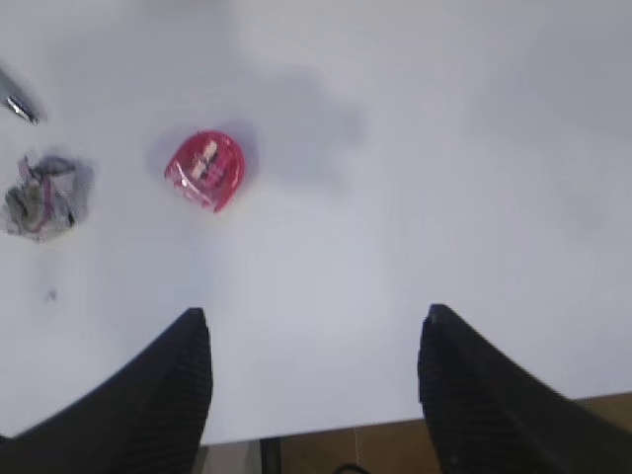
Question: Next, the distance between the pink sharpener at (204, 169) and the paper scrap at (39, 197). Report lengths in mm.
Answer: roughly 85 mm

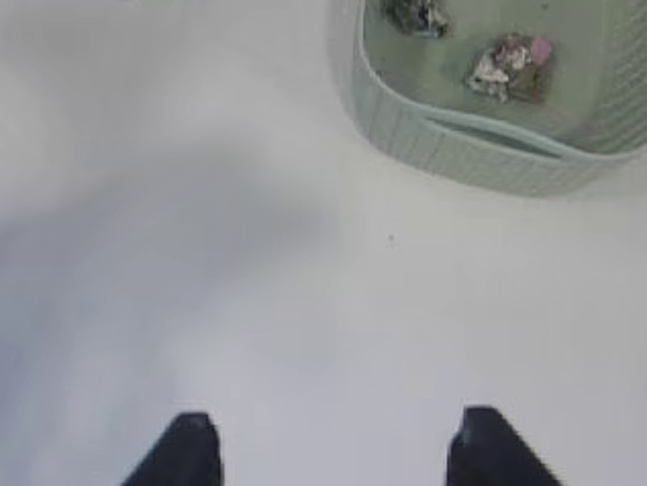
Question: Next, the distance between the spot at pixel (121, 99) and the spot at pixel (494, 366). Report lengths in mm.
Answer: roughly 236 mm

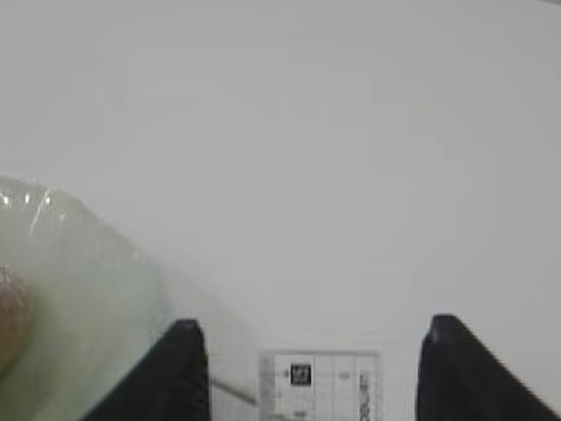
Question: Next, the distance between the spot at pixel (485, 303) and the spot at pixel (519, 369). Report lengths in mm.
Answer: roughly 43 mm

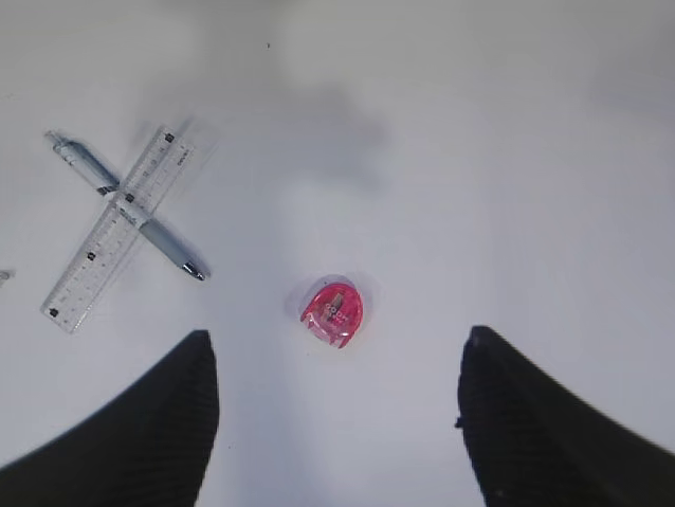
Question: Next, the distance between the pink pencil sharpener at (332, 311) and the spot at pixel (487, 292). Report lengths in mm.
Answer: roughly 108 mm

